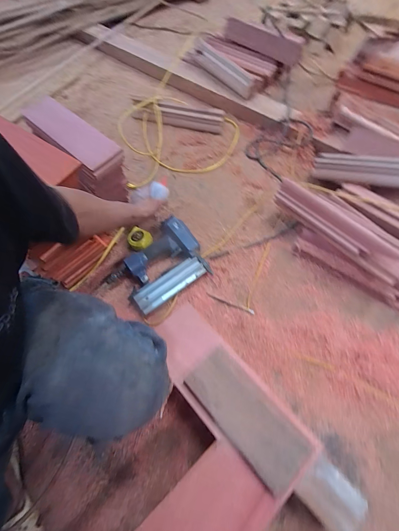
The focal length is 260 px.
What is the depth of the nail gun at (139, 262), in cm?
73.0
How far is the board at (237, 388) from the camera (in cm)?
50.3
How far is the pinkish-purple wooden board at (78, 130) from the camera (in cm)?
69.3
